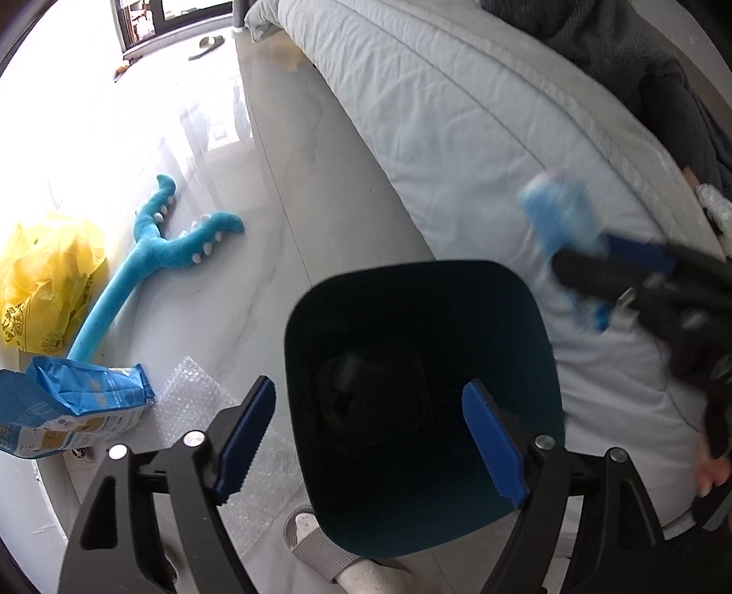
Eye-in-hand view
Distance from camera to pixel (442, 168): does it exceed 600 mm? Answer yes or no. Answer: No.
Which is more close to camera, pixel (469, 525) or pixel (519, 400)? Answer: Pixel (469, 525).
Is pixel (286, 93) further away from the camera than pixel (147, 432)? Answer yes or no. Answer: Yes.
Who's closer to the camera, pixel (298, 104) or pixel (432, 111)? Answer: Pixel (432, 111).
